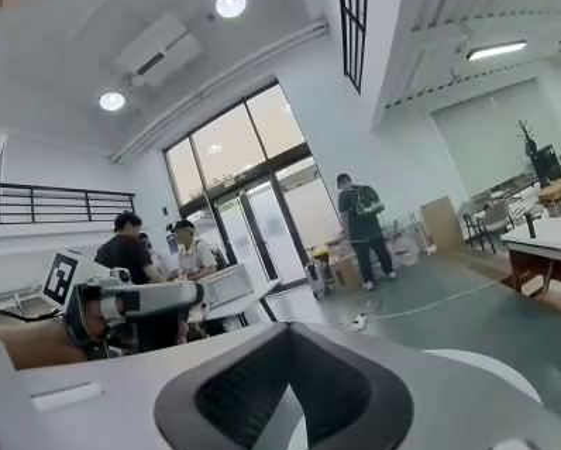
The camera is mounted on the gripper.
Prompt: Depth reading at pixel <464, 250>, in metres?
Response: 2.65

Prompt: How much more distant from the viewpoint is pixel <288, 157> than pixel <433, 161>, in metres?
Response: 0.97

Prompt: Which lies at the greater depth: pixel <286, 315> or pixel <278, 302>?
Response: pixel <278, 302>

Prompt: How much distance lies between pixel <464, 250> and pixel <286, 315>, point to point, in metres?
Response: 2.91

